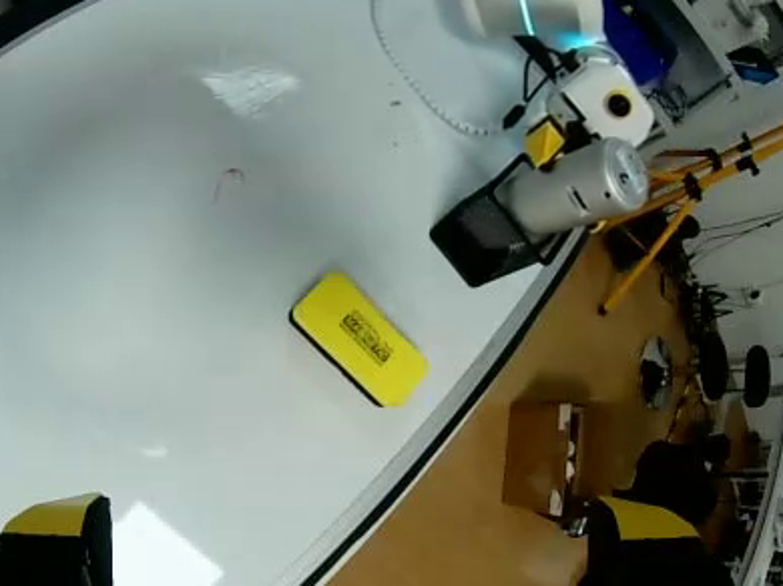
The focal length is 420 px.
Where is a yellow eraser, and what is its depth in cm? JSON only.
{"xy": [336, 318], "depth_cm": 31.3}
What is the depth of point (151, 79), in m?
0.318
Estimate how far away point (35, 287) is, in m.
0.258
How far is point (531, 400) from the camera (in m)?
1.378
